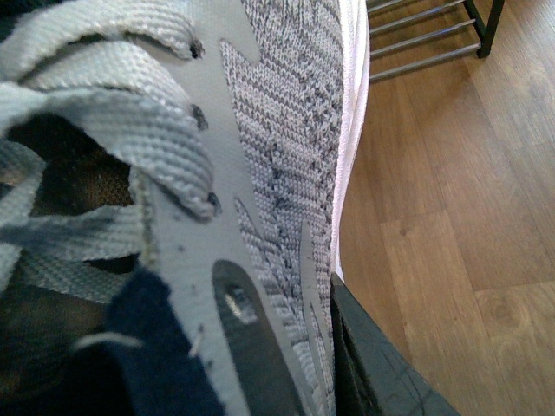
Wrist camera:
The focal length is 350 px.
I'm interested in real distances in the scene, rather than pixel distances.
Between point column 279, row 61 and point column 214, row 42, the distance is seventeen millimetres.
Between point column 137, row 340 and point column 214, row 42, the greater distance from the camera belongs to point column 214, row 42.
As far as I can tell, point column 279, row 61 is seventy-nine millimetres from the camera.
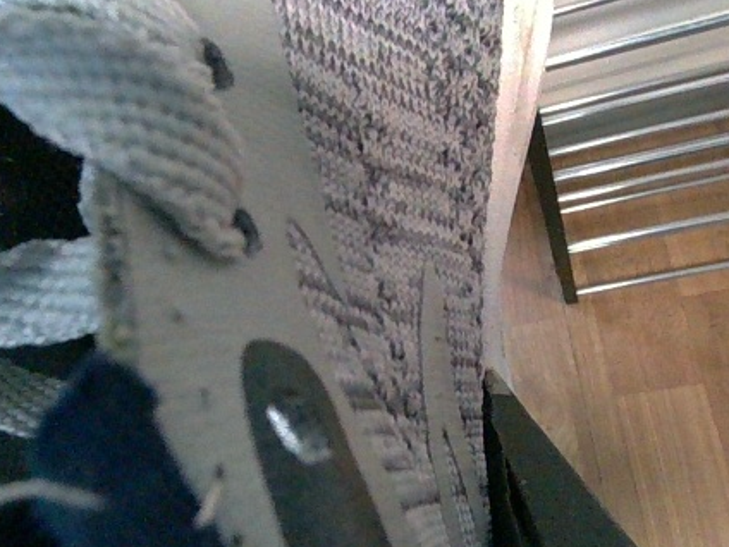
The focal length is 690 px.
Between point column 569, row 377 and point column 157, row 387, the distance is seven hundred twenty millimetres.
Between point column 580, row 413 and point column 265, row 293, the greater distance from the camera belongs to point column 580, row 413.
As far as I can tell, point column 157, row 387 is forty-nine millimetres from the camera.
